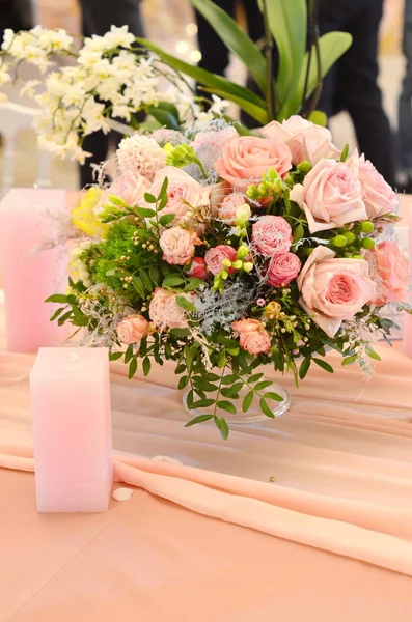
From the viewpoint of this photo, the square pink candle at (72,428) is 97.4 centimetres away.
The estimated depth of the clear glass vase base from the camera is 119.7 centimetres.
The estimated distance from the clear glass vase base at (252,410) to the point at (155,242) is 23.5 centimetres.
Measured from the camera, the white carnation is 115.2 centimetres away.
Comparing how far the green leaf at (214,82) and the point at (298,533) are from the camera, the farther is the green leaf at (214,82).
